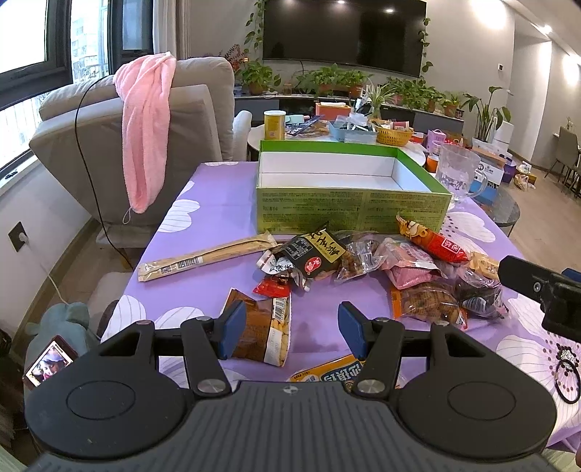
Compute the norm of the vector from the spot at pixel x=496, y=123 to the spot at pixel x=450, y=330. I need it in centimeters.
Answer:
approx. 327cm
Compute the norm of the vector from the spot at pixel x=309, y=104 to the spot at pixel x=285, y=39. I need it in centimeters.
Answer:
approx. 71cm
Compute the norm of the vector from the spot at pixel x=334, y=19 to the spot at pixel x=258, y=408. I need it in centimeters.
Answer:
approx. 284cm
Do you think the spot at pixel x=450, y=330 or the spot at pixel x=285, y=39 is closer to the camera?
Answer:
the spot at pixel x=450, y=330
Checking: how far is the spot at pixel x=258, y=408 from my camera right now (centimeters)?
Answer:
approx. 5cm
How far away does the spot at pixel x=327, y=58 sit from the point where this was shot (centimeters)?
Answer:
approx. 214cm
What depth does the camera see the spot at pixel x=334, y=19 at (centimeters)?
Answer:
approx. 188cm
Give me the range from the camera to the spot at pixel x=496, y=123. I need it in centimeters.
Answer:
approx. 211cm
